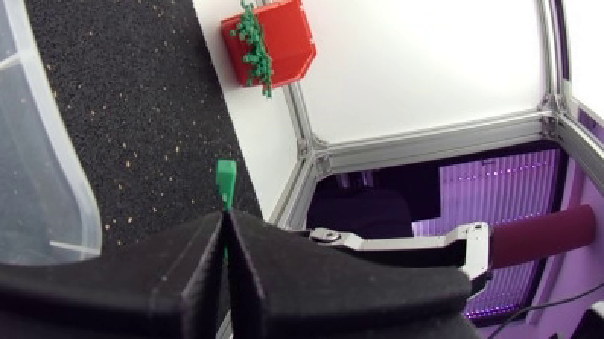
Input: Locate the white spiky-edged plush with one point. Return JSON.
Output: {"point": null}
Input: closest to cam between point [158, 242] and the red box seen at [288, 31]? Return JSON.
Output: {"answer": "point [158, 242]"}
